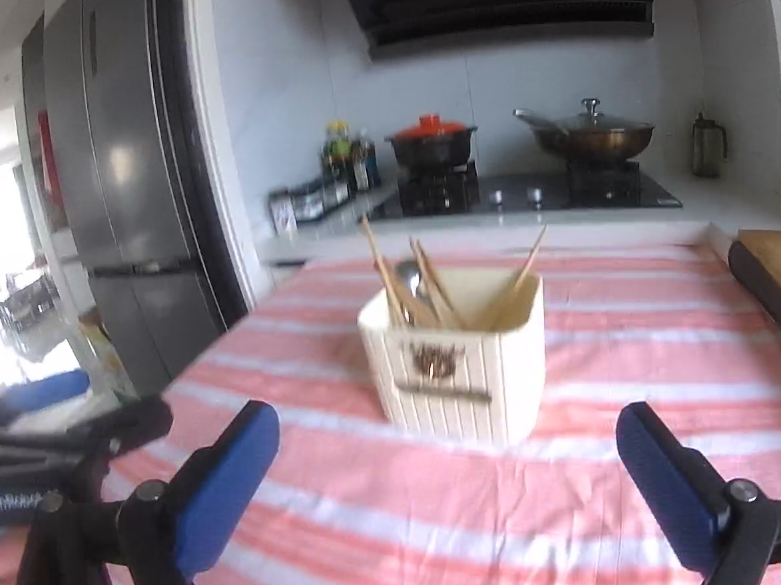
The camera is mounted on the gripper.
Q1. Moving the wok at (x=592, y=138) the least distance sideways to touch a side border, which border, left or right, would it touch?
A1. Right.

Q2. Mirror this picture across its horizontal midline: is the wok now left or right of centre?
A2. Right.

